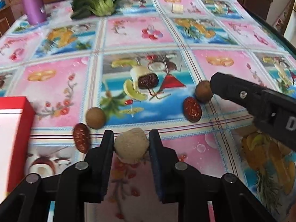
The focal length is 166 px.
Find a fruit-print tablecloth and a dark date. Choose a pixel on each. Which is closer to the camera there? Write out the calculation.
Fruit-print tablecloth: at (145, 32), depth ~ 30.5 cm
Dark date: at (147, 80), depth ~ 19.8 cm
Comparison: 19.8 < 30.5
Closer: dark date
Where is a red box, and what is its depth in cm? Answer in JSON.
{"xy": [24, 120], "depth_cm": 15.6}
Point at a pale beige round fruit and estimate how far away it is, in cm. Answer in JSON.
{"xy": [131, 148], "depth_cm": 10.7}
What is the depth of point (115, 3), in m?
0.385
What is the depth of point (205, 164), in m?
0.137
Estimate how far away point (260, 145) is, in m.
0.139
